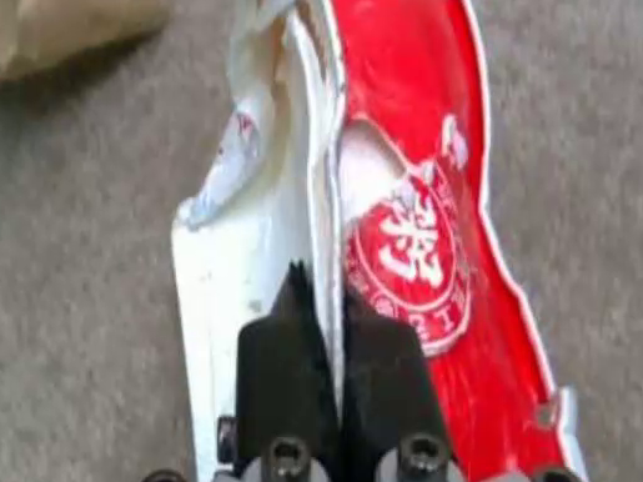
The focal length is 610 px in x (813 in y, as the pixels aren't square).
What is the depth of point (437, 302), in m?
0.141
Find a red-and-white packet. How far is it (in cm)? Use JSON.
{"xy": [302, 152], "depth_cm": 14.0}
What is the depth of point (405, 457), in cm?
9.0
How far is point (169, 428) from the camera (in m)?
0.170
